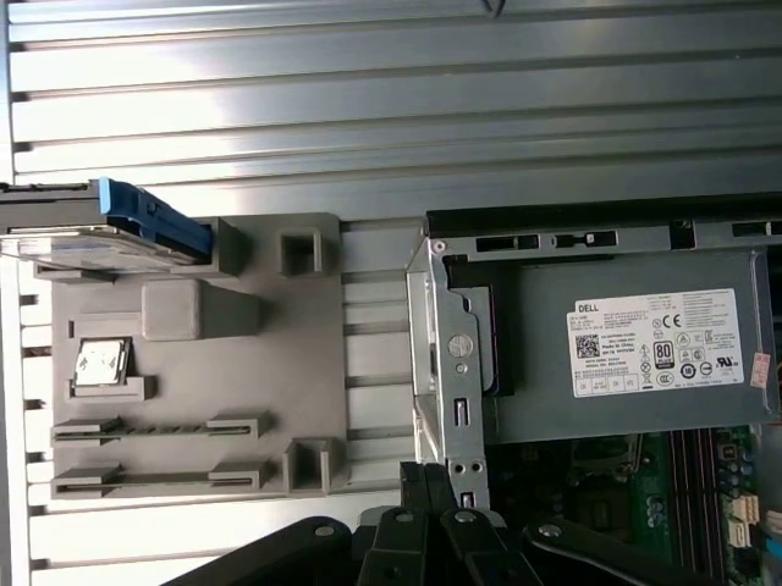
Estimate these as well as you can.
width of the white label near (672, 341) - 4 cm
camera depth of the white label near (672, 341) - 21 cm
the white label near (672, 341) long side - 8 cm
